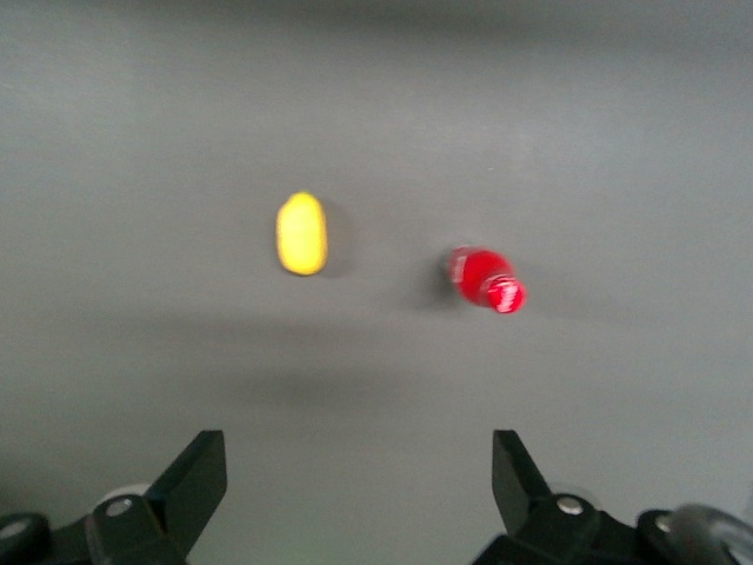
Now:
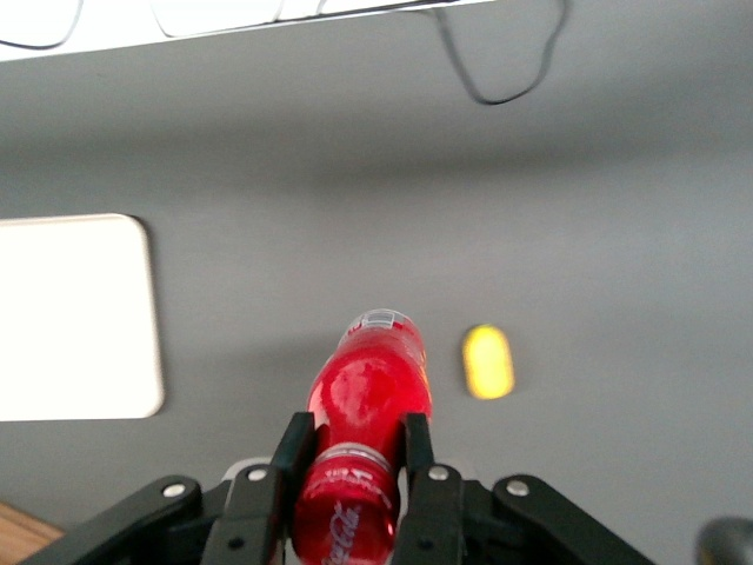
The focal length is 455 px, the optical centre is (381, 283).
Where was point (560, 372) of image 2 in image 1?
[382, 261]
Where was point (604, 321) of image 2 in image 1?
[434, 212]
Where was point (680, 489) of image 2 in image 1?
[486, 398]
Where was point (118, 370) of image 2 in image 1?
out of view
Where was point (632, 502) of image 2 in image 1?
[438, 406]
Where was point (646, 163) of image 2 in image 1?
[503, 44]
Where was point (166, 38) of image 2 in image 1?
out of view
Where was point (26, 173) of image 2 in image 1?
out of view
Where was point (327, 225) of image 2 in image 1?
[144, 54]
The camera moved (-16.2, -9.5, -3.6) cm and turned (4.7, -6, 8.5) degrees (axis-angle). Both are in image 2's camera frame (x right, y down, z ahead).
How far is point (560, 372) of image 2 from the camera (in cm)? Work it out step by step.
In image 1: (382, 261)
Lens distortion: small
Corrected for the turn = (382, 261) rotated by (-4.7, 6, -8.5) degrees = (429, 295)
Parallax in x = 429 - 560 = -131 px
Pixels from centre = 429 - 381 = 48 px
Depth = (focal length * move right - pixels from centre * move ahead) / parallax = (455 * (-16.2) - 48 * (-3.6)) / (-131) = (-7371 - (-172.8)) / (-131) = -7198.2 / (-131) = 54.9 cm
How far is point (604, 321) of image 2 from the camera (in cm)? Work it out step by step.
In image 1: (434, 212)
Lens distortion: small
Corrected for the turn = (434, 212) rotated by (-4.7, 6, -8.5) degrees = (474, 238)
Parallax in x = 474 - 604 = -130 px
Pixels from centre = 474 - 381 = 93 px
Depth = (focal length * move right - pixels from centre * move ahead) / parallax = (455 * (-16.2) - 93 * (-3.6)) / (-130) = (-7371 - (-334.8)) / (-130) = -7036.2 / (-130) = 54.1 cm
